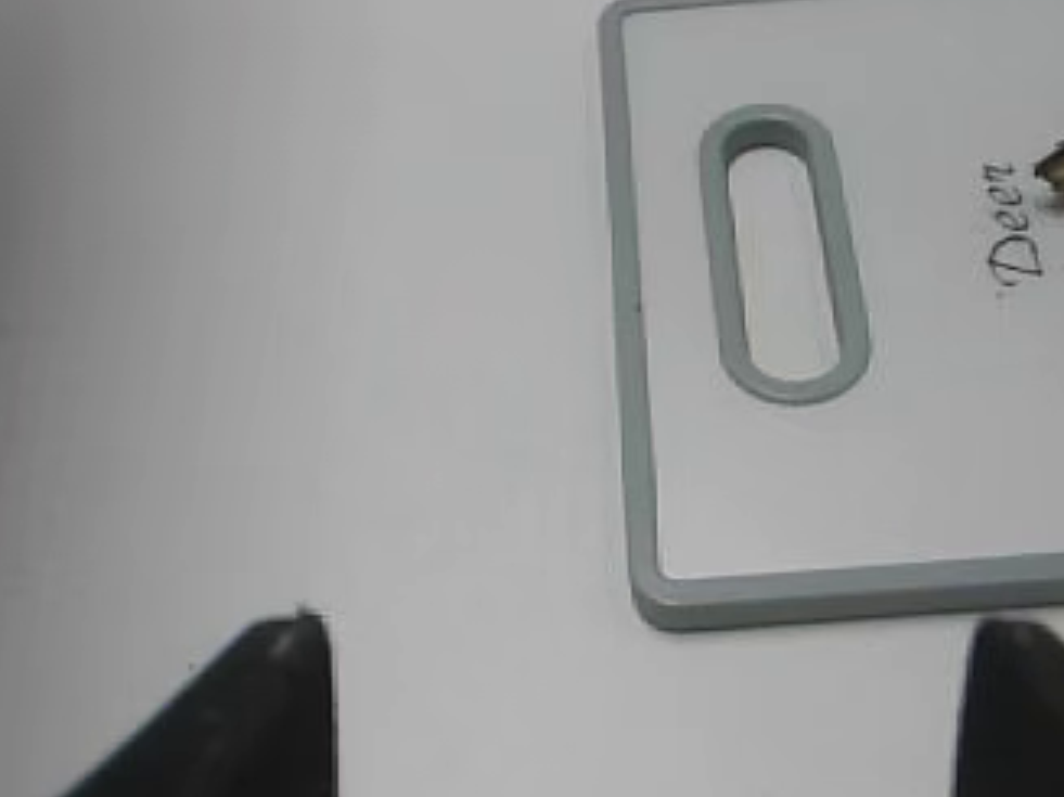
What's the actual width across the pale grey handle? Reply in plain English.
To grasp the pale grey handle, the gripper must open about 4 cm.
